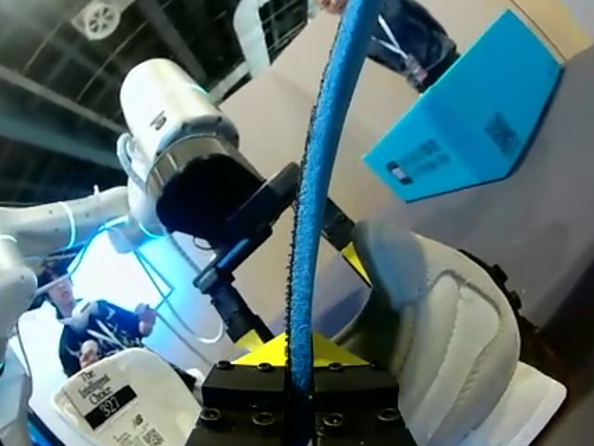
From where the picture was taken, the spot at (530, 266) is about 6.3 in away.
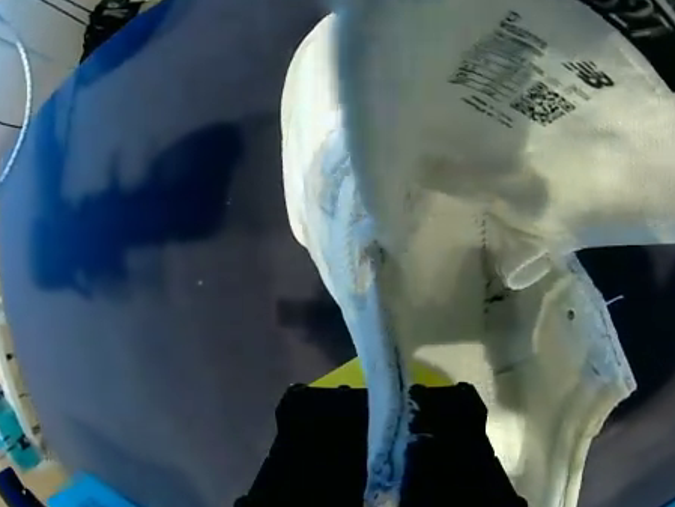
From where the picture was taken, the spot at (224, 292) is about 8.3 in away.
